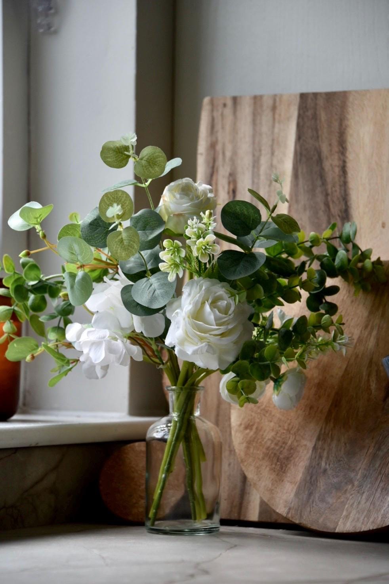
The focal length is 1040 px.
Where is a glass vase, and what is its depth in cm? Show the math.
Location: (184, 468)
Edges: (182, 534), (185, 386)
Apparent size = √((185 − 182)² + (534 − 386)²) = 148 px
Physical size ≈ 15.7 cm
Depth = focal length × physical size ÷ apparent size = 1040 × 15.7 ÷ 148 = 110.3 cm
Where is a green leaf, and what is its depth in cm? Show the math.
Location: (239, 263)
Edges: (218, 265), (265, 260)
Apparent size = √((265 − 218)² + (265 − 260)²) = 47 px
Physical size ≈ 4.6 cm
Depth = focal length × physical size ÷ apparent size = 1040 × 4.6 ÷ 47 = 101.8 cm
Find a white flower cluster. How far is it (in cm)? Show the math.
Location: (111, 330)
Edges: (87, 376), (129, 282)
Apparent size = √((129 − 87)² + (376 − 282)²) = 103 px
Physical size ≈ 10.5 cm
Depth = focal length × physical size ÷ apparent size = 1040 × 10.5 ÷ 103 = 106.0 cm
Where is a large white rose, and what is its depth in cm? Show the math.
Location: (207, 323)
Edges: (198, 278), (218, 368)
Apparent size = √((218 − 198)² + (368 − 278)²) = 92 px
Physical size ≈ 8.8 cm
Depth = focal length × physical size ÷ apparent size = 1040 × 8.8 ÷ 92 = 99.5 cm
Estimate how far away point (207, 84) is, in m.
1.42
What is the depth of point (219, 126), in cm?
131.1
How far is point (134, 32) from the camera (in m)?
1.37
